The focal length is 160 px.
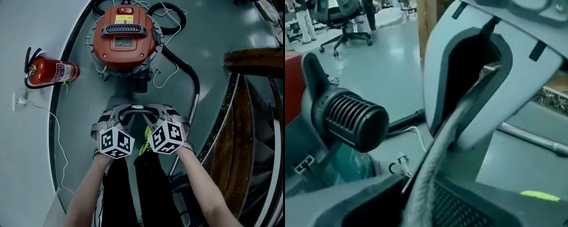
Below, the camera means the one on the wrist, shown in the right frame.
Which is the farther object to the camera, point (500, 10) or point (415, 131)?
point (415, 131)

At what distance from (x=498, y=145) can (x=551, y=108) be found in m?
0.421

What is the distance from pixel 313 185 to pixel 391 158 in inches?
15.47

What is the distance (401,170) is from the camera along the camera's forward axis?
1.424 ft

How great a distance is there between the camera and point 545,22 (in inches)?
2.97

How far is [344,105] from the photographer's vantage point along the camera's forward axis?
14.5 centimetres

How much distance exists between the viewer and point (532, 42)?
0.284ft

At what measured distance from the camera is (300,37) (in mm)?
3469

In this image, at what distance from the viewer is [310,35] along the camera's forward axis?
3.453m

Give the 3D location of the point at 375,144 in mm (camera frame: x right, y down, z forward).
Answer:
(-53, 33, 157)

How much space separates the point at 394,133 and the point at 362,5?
1754 millimetres

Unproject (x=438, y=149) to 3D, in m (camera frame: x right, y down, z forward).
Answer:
(0.009, 0.026, 0.117)

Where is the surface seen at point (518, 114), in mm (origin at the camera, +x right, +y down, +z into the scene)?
(442, 11, 712)

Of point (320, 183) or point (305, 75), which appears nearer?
point (305, 75)

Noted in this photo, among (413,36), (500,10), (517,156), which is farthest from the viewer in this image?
(413,36)

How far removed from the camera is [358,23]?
163.4 cm

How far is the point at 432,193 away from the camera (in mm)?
96

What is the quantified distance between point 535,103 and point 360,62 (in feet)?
4.444

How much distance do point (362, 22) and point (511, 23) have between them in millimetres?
2105

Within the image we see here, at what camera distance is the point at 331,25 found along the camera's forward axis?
4.474 feet

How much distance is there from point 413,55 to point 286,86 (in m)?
1.301

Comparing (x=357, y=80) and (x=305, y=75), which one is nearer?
(x=305, y=75)

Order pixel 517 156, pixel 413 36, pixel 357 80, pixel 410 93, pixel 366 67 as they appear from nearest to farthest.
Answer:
pixel 517 156 < pixel 410 93 < pixel 357 80 < pixel 366 67 < pixel 413 36
